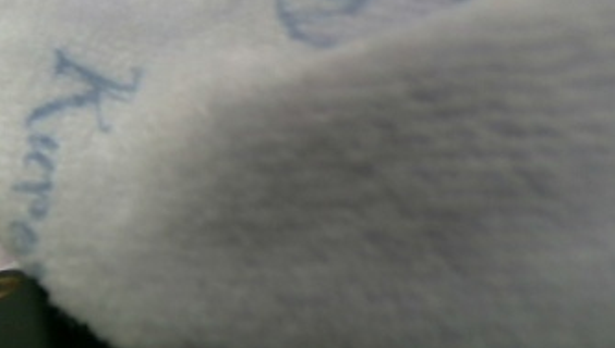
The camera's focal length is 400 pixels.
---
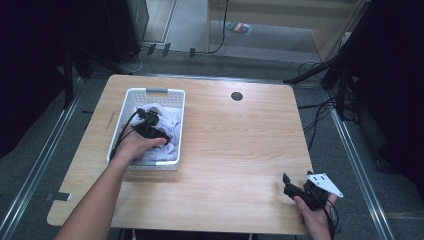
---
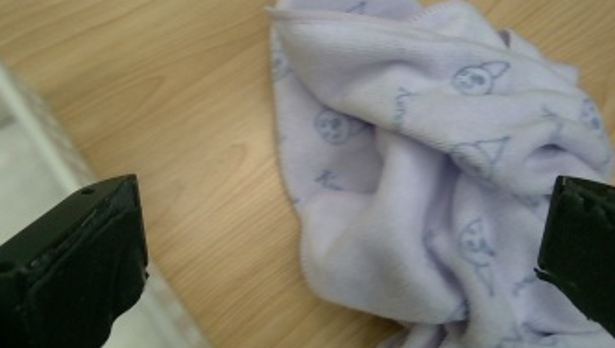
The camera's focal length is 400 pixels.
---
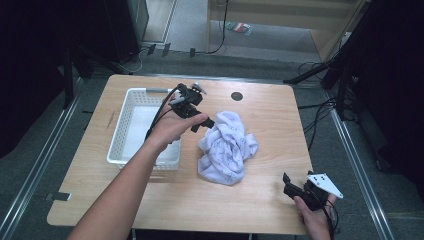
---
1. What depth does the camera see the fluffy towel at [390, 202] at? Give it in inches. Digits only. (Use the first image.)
2.6
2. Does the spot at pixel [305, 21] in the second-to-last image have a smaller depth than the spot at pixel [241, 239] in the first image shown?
No.
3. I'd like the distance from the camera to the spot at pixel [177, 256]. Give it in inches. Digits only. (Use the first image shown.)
2.8
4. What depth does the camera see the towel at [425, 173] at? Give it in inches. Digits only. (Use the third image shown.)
7.0
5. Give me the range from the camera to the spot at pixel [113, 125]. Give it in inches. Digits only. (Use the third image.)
9.2
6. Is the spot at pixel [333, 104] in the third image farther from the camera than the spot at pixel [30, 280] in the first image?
Yes.
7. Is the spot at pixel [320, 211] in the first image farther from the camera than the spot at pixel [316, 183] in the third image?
No.
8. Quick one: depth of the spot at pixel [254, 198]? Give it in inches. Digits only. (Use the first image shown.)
2.8
